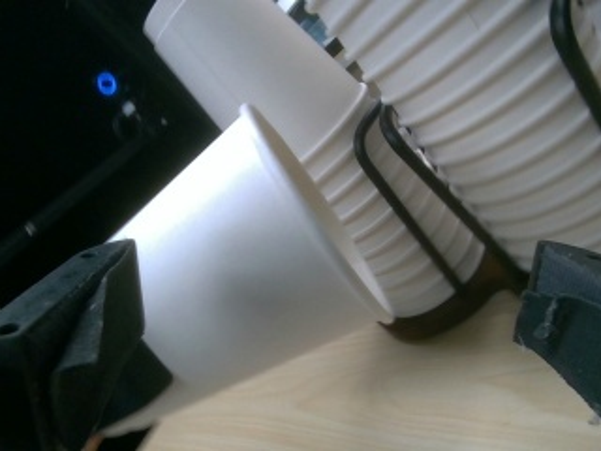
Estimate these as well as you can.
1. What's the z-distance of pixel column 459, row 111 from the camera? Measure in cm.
about 17.0 centimeters
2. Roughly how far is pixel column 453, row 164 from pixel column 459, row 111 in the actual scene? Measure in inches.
about 1.1 inches
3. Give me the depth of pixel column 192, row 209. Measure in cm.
about 11.8 centimeters
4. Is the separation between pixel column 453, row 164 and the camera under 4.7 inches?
no
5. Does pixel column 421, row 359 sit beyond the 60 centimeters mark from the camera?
no
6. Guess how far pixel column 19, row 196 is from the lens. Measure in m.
about 1.210 meters
